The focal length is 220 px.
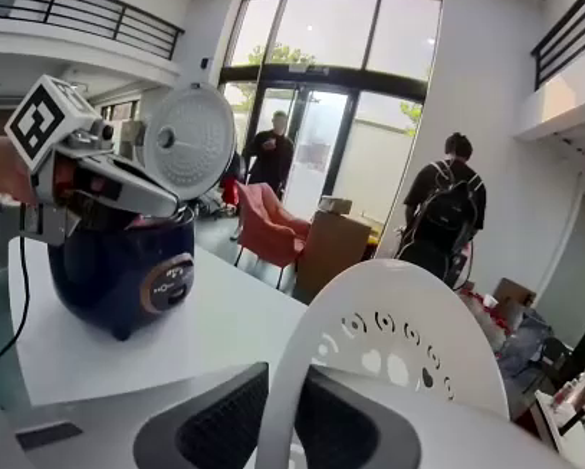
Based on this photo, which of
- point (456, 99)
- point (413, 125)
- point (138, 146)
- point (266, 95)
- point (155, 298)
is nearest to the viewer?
point (155, 298)

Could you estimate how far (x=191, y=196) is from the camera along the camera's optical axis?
45.0 cm

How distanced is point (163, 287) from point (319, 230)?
68.13 inches

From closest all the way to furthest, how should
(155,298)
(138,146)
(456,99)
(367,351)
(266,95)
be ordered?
(367,351) → (155,298) → (456,99) → (266,95) → (138,146)

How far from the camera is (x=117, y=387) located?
0.228 meters

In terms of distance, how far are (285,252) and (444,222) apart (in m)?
1.236

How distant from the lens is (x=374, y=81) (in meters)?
2.663

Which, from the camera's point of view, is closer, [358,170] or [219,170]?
[219,170]

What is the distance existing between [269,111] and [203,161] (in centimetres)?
351.7

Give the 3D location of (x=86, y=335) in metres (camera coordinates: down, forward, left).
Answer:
(0.179, 0.282, 0.383)

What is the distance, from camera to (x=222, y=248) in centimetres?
272.0

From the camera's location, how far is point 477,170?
2159 mm

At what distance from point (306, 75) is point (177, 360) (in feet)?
12.540

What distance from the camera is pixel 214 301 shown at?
50.8 centimetres

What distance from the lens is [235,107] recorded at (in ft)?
12.077

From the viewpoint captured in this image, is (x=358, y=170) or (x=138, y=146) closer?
(x=358, y=170)

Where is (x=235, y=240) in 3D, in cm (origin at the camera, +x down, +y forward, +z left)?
(8.3, 300.4, 80.8)

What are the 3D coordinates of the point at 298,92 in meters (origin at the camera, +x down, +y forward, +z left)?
(-2.218, 3.149, -0.103)

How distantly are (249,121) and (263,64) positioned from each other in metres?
1.047

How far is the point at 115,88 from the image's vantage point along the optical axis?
4.198m

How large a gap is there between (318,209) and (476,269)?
2215 millimetres

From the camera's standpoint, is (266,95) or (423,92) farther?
(266,95)

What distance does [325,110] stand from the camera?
3.067 m
